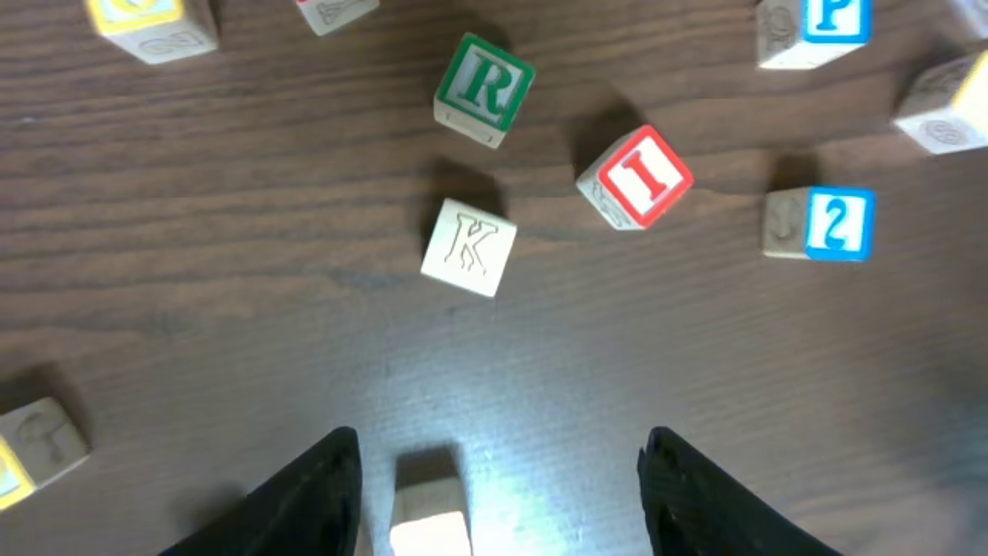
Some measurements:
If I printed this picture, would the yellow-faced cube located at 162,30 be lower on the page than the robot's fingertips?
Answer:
No.
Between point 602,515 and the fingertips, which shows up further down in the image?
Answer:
In the image, point 602,515 appears further down.
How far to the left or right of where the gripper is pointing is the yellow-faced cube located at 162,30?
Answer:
The lateral move that lines the hand up with the yellow-faced cube located at 162,30 is 0.118 metres to the left.
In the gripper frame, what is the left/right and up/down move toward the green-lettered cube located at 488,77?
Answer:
The sideways and vertical offset from the gripper's axis to the green-lettered cube located at 488,77 is 0.003 metres to the left and 0.057 metres up.
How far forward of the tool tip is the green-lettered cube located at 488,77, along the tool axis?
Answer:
In the pointing direction, the distance still to close between the jaws and the green-lettered cube located at 488,77 is 0.130 metres.
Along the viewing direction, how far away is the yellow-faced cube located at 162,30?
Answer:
The image puts the yellow-faced cube located at 162,30 at a depth of 0.175 metres.
